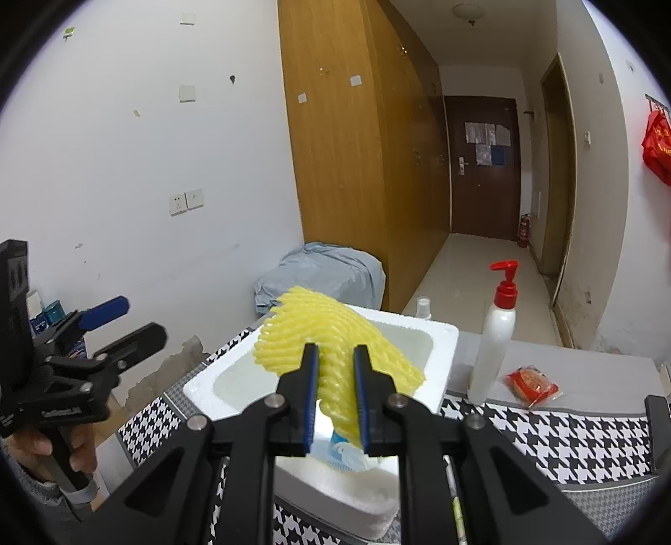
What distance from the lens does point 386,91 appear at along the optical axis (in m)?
1.125

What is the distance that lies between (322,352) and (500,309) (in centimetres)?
23.1

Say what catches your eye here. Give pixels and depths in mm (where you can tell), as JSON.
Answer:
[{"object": "open white styrofoam box", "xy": [443, 365], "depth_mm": 174}, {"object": "red snack packet", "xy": [533, 384], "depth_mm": 270}, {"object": "yellow foam net sleeve", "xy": [331, 336]}]

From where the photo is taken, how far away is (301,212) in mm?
1617

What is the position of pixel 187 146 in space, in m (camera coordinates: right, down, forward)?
(-0.662, -0.618, 0.882)

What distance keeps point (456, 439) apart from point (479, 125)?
382.2 cm

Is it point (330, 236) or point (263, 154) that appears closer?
point (263, 154)

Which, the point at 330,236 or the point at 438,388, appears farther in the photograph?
the point at 330,236

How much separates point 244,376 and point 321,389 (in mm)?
128

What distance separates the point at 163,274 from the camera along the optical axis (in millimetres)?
928

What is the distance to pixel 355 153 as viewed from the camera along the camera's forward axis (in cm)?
124.5

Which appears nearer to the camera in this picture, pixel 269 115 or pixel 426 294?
pixel 269 115

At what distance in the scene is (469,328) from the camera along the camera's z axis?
5.157 ft

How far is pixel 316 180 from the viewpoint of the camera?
1.446m

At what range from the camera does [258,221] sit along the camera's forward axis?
1338 millimetres

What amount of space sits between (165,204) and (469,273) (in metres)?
2.490

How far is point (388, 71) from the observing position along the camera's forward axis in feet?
3.703

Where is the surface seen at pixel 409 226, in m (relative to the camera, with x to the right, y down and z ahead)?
(0.504, -0.412, 1.704)
